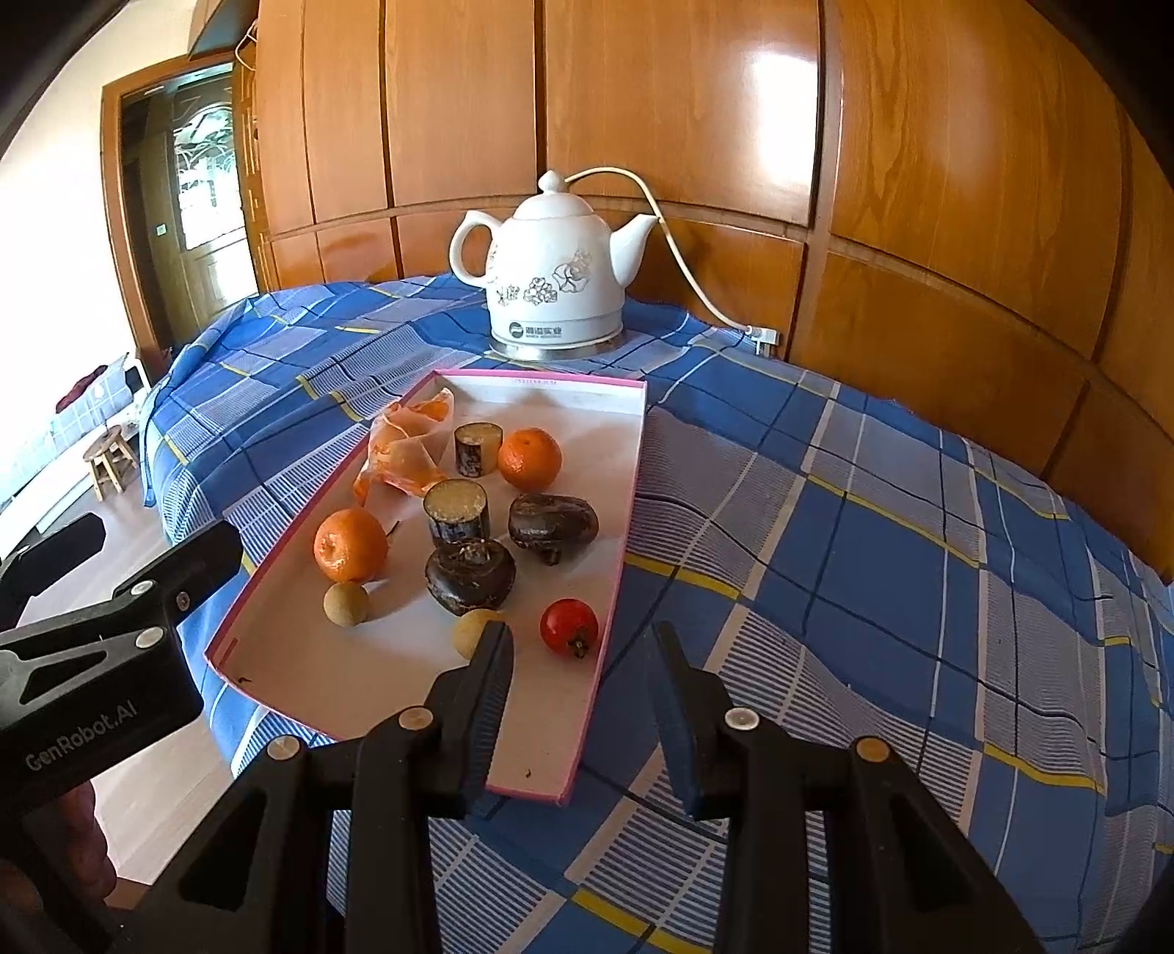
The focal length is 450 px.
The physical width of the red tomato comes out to 2.6 cm.
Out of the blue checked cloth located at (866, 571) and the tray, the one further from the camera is the blue checked cloth.
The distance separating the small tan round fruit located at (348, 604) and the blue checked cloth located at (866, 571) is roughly 30.1 cm.
